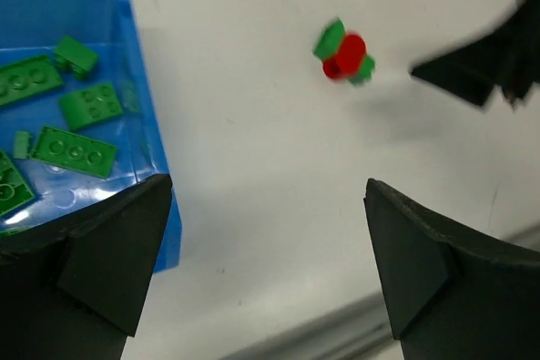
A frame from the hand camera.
Suppose the arm on whichever side of the frame is closer handles the green lego located at (65, 149). Is that the left-side arm?
=> yes
If your eyes travel up the frame, which of the green lego located at (65, 149) or the green brick located at (22, 79) is the final one they meet?
=> the green brick
A gripper heading camera-right to come level with the green brick located at (22, 79) halts here. Which error is this, overshot or stopped short?
=> overshot
Which side edge, right or left, could the green lego located at (65, 149) reach with the shorter sideways trip?
=> left
